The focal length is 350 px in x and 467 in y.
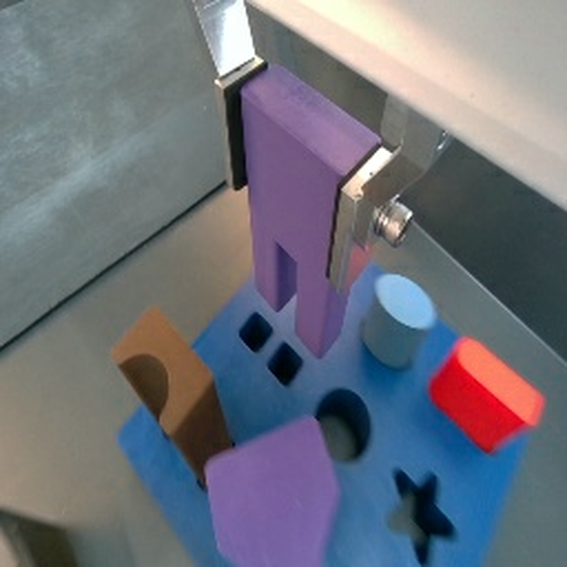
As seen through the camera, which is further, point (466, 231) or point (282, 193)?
point (466, 231)

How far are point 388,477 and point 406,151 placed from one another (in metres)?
0.201

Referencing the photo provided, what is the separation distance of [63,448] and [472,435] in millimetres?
333

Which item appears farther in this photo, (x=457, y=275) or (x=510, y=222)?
(x=457, y=275)

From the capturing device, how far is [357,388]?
0.885 ft

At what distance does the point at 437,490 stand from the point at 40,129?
42.5cm

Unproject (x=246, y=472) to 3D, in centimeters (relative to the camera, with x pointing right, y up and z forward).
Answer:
(-1.3, -6.1, 14.8)

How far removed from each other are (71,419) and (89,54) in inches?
10.86

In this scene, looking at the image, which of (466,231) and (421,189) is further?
(421,189)

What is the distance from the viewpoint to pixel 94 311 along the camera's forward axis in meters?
0.354

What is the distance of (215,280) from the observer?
1.218ft

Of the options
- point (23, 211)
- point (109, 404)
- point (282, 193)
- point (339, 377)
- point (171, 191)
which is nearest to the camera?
point (282, 193)

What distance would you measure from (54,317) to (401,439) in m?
0.340

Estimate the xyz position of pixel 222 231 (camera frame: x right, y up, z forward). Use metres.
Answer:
(-0.063, 0.045, 0.399)

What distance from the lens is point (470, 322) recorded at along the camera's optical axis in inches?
13.86

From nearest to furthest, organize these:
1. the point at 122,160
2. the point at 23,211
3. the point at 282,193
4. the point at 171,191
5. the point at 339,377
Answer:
1. the point at 282,193
2. the point at 339,377
3. the point at 23,211
4. the point at 122,160
5. the point at 171,191

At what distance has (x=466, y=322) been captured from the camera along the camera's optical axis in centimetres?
35.2

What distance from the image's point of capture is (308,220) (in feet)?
0.438

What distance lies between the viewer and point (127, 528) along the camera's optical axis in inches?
10.72

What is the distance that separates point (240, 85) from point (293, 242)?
0.170 feet

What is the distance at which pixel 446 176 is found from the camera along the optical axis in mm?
367

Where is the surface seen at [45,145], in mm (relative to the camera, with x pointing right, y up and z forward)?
(-232, 104, 343)

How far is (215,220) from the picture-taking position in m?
0.406
